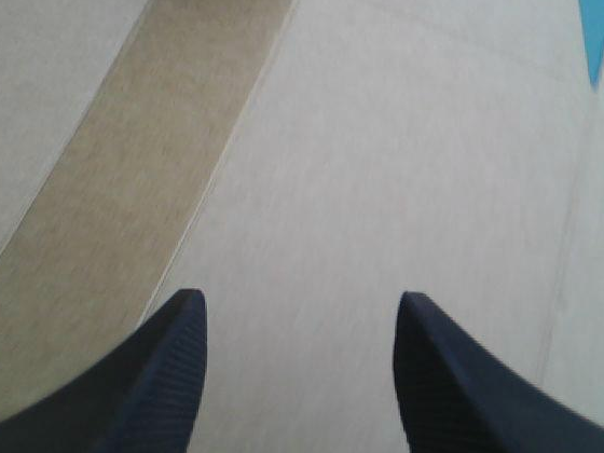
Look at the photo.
From the camera, how far is pixel 137,147? (Unit: inches) Just the number.
11.9

From the camera, how far is pixel 435,398? (Unit: inches) Just the number.
3.8

From the camera, how far is pixel 175,235? (Unit: inches) Just the number.
11.1

From the camera, how far is pixel 357,358? (Unit: inches) Just the number.
10.4

From the camera, how far is pixel 254,66? (Unit: inches) Just the number.
12.7

From the camera, how far is pixel 203,409? (Unit: inches) Just the number.
10.0

Find the real distance, not the image one, between pixel 582,441 and pixel 357,358. (Unit: inches) Just the number.
7.8

Work out how far pixel 582,441 is from the camera's viewpoint. (Unit: inches) Just the number.
2.7

